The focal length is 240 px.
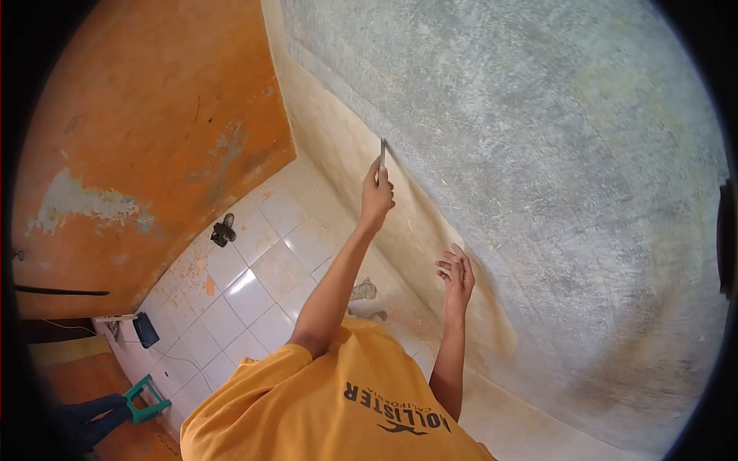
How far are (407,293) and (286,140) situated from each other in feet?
4.194

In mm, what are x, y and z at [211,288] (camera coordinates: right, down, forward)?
(-1199, 364, 1411)

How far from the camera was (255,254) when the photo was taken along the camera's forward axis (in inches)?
58.54

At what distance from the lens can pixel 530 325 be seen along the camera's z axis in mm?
472

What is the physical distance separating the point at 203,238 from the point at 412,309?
1.620 m

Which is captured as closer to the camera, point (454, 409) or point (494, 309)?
point (454, 409)

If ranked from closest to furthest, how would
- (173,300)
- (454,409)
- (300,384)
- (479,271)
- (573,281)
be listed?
(300,384) < (573,281) < (454,409) < (479,271) < (173,300)

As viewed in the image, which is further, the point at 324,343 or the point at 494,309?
the point at 494,309

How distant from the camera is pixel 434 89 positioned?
29.9cm

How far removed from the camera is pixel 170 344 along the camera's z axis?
1278mm

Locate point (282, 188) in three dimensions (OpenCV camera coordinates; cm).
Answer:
(-64.4, -35.9, 154.6)

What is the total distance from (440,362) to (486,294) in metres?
0.261

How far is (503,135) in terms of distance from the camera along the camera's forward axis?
25.7 cm

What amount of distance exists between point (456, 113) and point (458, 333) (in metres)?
0.409

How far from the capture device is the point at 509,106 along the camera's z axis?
217mm

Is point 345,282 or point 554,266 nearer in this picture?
point 554,266

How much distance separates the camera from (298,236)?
1557 mm

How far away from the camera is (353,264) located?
17.18 inches

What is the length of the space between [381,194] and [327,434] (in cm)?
40.6

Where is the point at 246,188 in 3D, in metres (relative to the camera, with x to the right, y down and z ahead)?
(-0.873, -0.350, 1.426)

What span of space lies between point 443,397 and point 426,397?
13.6cm

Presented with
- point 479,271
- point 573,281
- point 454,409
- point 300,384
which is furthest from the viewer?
point 479,271

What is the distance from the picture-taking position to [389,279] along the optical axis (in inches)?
61.59
